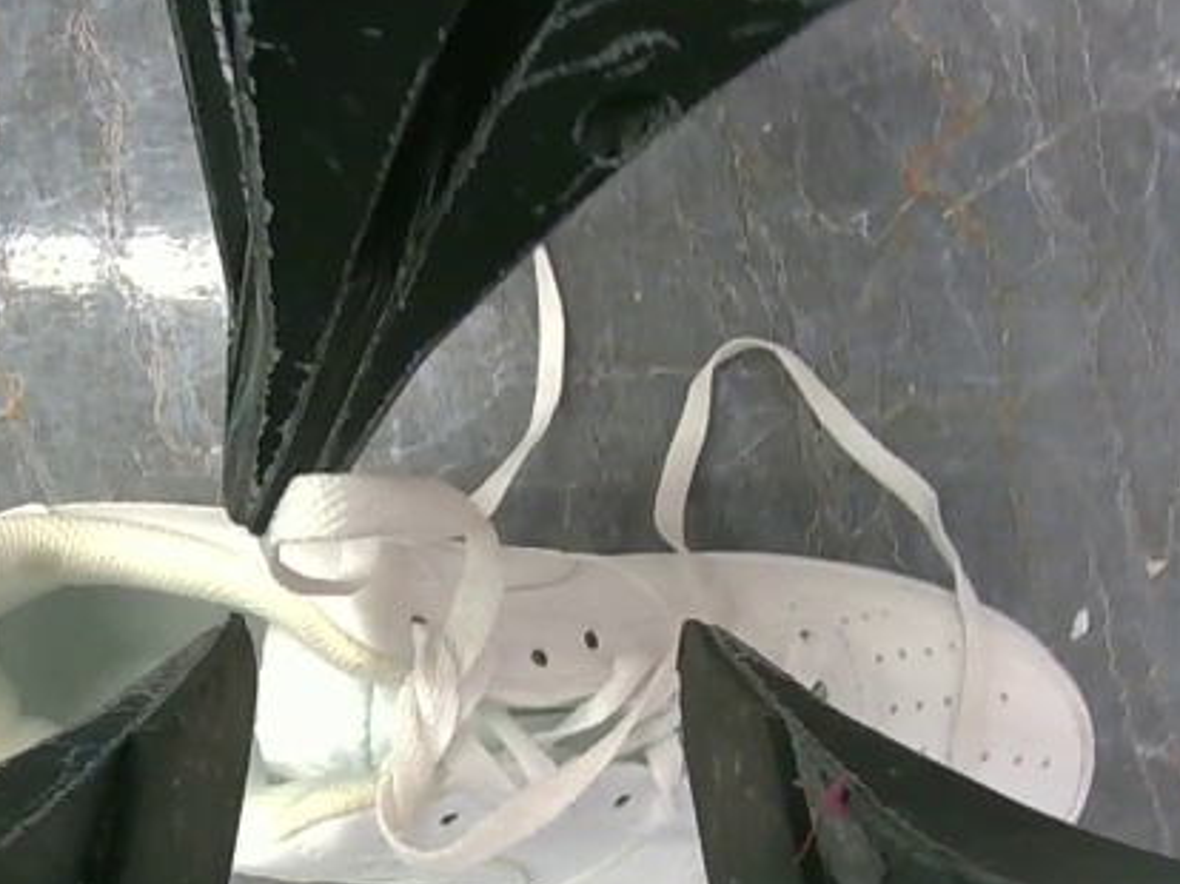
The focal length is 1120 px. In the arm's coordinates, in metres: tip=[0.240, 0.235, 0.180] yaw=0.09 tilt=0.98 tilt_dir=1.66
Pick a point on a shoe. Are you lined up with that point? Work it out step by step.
Shoe: pixel (468, 717)
Where the gripper would land if it went straight down: (465, 660)
Offset right in the image: about 0.001 m
Offset up in the image: about -0.011 m
Image right, in the arm's axes = (cos(yaw), sin(yaw)) = (cos(0.09), sin(0.09)) = (0.996, 0.090)
Image up, in the arm's axes = (-sin(yaw), cos(yaw)) = (-0.090, 0.996)
Move = offset right * image right + offset up * image up = 0.001 * (0.996, 0.090) + (-0.011) * (-0.090, 0.996) = (0.002, -0.011) m
Target = tip + move = (0.240, 0.235) + (0.002, -0.011) = (0.242, 0.224) m
Length of the move = sqrt(0.002^2 + (-0.011)^2) = 0.011 m
Lined up (within 0.02 m)? 0.011 < 0.02, so yes
